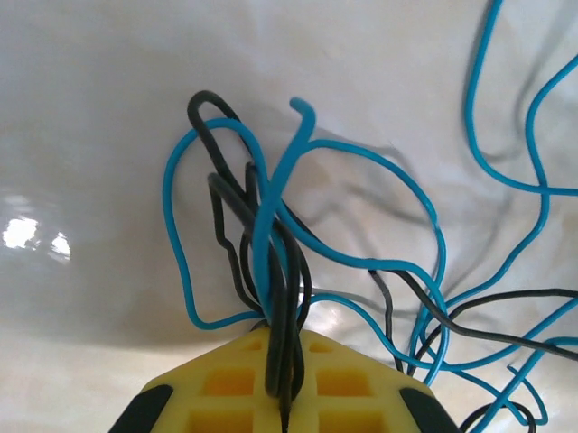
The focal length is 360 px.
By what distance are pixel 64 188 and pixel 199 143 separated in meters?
0.028

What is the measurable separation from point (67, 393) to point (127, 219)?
0.169 ft

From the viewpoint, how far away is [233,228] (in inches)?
3.30

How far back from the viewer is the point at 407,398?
2.40 inches

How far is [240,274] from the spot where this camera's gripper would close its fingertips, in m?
0.024

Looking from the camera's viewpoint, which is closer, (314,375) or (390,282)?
(314,375)

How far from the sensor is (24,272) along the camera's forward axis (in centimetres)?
7.5

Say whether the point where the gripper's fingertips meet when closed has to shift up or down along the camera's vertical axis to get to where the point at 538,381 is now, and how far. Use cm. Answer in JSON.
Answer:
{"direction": "down", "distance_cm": 3.6}

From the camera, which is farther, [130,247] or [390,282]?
[390,282]

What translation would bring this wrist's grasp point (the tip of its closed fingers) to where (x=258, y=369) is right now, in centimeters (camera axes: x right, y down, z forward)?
(-0.6, -0.4, -2.2)

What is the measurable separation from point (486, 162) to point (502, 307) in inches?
2.38

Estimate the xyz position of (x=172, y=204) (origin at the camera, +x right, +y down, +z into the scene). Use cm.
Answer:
(-2.4, -0.3, 7.7)

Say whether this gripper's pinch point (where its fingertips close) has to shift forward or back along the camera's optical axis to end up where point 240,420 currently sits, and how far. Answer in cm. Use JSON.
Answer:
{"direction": "back", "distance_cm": 3.5}

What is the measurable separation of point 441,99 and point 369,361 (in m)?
0.063

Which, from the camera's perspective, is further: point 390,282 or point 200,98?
point 390,282

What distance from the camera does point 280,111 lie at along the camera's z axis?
76 millimetres

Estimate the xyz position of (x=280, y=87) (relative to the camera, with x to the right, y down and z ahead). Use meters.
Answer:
(-0.001, -0.028, 0.074)

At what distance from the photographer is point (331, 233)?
0.302ft

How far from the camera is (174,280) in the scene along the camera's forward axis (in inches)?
3.36

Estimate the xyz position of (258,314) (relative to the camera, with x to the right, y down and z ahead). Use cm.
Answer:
(-0.6, 2.5, 9.5)

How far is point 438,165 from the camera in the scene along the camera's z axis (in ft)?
0.304

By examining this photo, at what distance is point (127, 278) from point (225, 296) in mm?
24

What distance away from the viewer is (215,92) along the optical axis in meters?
0.071

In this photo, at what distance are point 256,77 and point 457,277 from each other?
8.7 cm

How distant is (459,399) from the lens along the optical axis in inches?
5.58
